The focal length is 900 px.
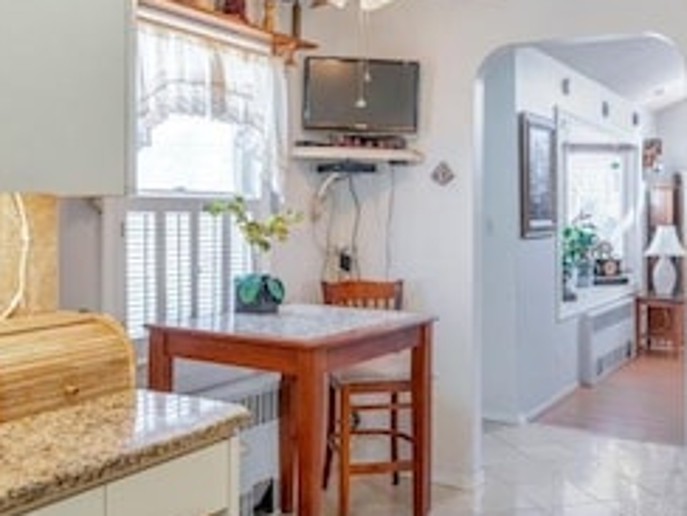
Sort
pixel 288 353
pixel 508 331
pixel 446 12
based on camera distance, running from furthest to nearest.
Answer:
pixel 508 331 → pixel 446 12 → pixel 288 353

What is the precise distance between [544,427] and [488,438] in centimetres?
53

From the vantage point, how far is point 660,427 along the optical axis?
5.65 meters

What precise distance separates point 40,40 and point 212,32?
1.68m

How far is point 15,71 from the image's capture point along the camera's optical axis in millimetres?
1760

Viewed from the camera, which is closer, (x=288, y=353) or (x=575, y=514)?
(x=288, y=353)

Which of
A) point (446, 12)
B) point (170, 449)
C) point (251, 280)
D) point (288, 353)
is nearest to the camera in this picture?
point (170, 449)

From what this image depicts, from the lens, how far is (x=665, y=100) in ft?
31.4

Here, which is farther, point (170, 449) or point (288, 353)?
point (288, 353)

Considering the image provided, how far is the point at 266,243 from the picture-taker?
3600 millimetres

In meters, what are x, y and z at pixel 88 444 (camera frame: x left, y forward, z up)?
(0.46, 1.63, -0.34)

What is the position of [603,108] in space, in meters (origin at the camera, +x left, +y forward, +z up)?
(-2.27, 7.82, 1.30)

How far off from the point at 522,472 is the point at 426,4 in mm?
2424

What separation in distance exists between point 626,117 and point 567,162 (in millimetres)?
2112

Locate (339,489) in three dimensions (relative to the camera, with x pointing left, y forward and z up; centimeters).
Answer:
(2, 396, -103)

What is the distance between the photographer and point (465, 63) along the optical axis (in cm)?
430

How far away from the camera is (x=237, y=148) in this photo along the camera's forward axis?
150 inches

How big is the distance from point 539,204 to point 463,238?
1845mm

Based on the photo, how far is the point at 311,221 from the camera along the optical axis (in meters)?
4.37

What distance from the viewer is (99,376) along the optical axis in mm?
1973

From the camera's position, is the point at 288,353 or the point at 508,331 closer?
the point at 288,353

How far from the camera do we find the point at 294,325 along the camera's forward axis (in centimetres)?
322

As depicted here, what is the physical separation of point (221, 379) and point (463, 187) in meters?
1.51
